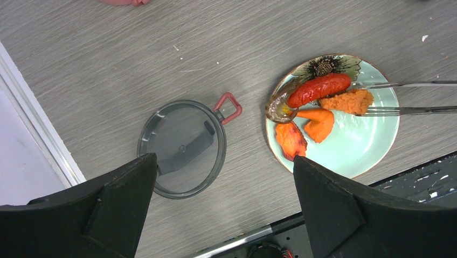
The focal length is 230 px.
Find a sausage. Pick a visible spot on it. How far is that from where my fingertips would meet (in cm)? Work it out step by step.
Where the fingertips would meet: pixel (224, 158), depth ≈ 14.9 cm
Sausage: pixel (329, 84), depth ≈ 32.3 cm
Forward = object depth - fingertip depth = 32.3 - 14.9 = 17.4 cm
Right of the fingertips ≈ 14.3 cm
Down from the fingertips ≈ -8.2 cm
Total distance = √(forward² + right² + down²) = √(17.4² + 14.3² + (-8.2)²) = 24.0 cm
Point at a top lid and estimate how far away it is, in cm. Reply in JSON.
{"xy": [183, 134], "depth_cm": 37.9}
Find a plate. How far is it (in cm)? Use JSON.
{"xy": [354, 148], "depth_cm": 37.0}
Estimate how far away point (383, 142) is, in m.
0.356
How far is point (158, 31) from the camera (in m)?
0.349
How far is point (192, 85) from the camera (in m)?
0.365
